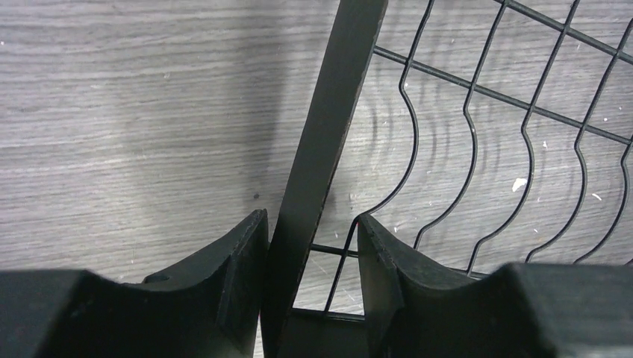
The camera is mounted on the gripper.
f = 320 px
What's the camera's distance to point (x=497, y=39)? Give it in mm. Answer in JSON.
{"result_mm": 168}
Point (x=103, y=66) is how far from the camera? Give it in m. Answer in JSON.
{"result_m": 0.131}
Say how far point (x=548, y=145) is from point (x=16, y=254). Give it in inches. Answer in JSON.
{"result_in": 11.1}
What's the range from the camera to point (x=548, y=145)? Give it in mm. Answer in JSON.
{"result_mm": 192}
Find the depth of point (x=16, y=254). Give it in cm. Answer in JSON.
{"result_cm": 14.1}
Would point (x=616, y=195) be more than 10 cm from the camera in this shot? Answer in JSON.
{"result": true}
